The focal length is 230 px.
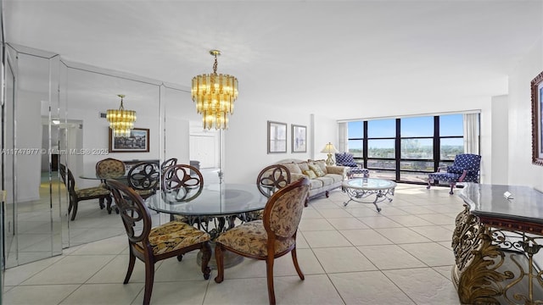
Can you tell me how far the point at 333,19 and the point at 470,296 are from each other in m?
2.38

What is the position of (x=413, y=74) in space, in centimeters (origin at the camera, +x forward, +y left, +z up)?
(339, -207, 113)

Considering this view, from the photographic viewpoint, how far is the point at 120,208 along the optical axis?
5.93 ft

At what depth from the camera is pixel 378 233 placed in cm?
313

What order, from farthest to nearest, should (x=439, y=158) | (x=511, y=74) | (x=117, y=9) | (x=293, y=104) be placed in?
(x=439, y=158) → (x=293, y=104) → (x=511, y=74) → (x=117, y=9)

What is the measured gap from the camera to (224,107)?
256 cm

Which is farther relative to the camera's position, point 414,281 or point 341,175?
point 341,175

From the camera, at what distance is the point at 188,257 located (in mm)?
2447

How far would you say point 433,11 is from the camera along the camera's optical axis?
1.87 meters

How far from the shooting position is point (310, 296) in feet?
5.98

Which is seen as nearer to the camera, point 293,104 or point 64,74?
point 64,74

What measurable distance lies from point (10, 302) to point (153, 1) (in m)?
2.54

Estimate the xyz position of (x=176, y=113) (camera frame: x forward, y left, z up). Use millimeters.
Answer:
(3775, 1551, 641)

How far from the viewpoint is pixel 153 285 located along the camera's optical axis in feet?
6.19

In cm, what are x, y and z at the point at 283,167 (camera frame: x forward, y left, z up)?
(321, -17, -21)

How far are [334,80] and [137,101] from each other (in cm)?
301

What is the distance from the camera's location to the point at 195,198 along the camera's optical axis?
244 centimetres

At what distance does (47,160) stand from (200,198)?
5.88 ft

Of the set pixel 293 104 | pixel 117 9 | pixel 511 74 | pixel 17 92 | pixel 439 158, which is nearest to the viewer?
pixel 117 9

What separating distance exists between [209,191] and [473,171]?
651 cm

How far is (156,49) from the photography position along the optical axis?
252 centimetres

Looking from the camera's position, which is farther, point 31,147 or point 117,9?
point 31,147

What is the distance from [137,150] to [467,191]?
13.1 feet
